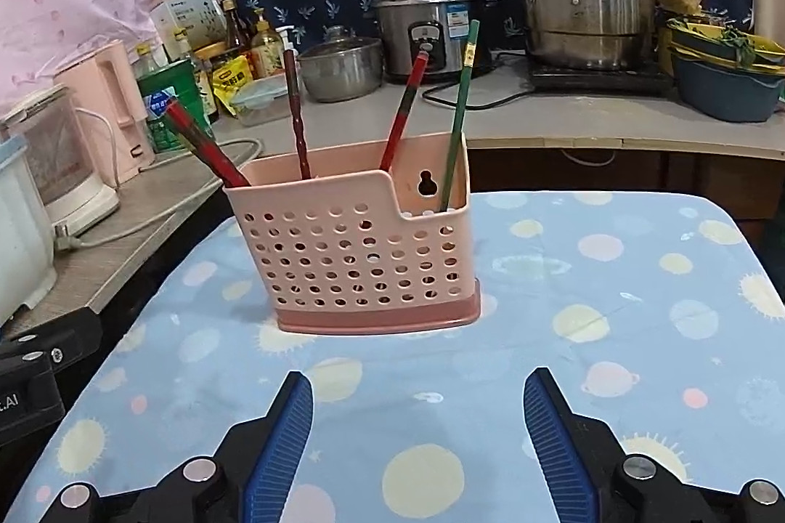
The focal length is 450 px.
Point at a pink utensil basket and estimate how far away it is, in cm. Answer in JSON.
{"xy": [348, 255], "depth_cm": 34.1}
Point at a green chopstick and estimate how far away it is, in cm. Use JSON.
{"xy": [473, 28], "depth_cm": 31.0}
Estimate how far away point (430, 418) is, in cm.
30.4
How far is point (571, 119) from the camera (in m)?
0.65
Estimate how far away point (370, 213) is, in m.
0.32
